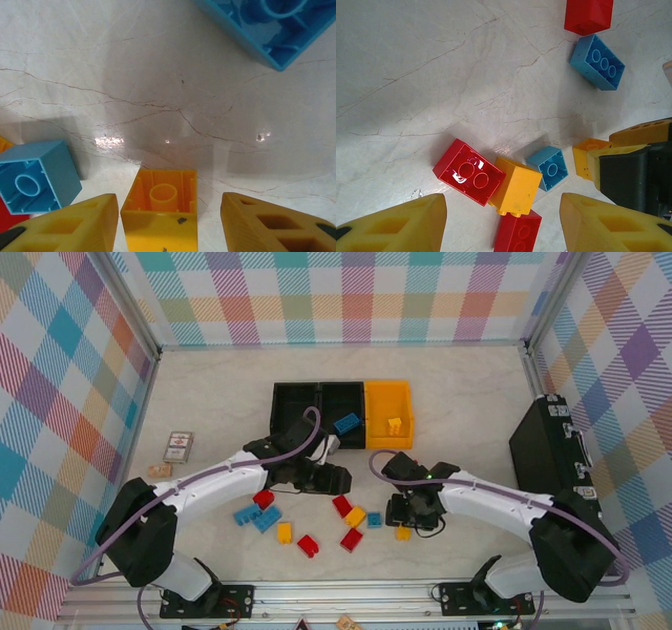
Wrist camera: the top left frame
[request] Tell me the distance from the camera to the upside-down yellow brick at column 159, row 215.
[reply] 3.3 inches
